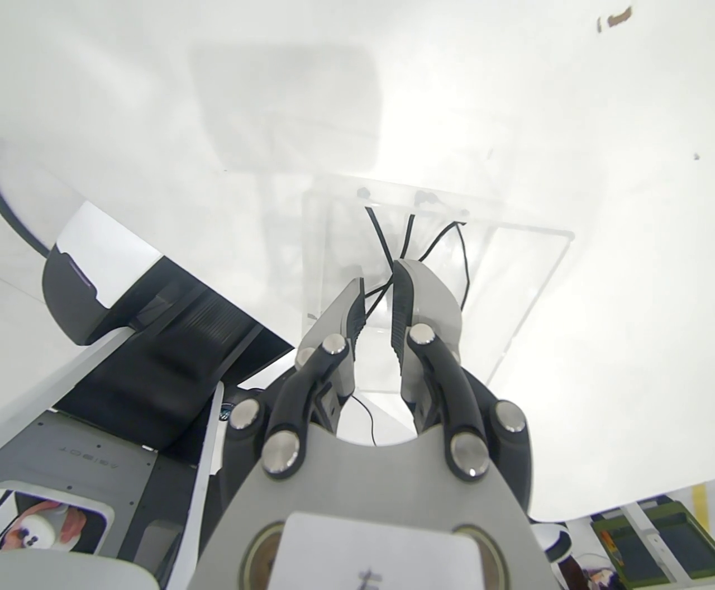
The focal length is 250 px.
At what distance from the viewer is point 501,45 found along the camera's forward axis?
9.4 centimetres

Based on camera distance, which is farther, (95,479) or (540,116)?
(95,479)

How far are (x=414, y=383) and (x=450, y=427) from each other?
0.077 ft

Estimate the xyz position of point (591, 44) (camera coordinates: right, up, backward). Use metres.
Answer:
(0.081, 0.089, -0.095)

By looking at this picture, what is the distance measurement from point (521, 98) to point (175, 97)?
0.14m

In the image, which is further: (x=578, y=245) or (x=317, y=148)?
(x=578, y=245)

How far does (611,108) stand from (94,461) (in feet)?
2.23

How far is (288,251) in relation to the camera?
12.9cm

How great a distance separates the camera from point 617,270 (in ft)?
0.48

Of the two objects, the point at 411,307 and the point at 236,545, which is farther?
the point at 411,307

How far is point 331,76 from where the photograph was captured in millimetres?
96

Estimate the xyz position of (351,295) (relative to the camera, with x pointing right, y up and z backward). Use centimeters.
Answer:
(-1.2, -0.9, -11.0)

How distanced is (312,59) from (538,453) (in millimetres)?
357

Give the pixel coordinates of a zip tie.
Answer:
[382,292]

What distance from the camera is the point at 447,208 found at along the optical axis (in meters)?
0.12

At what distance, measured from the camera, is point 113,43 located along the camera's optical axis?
3.45 inches

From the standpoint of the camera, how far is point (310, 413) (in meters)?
0.07

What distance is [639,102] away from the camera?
0.345 ft
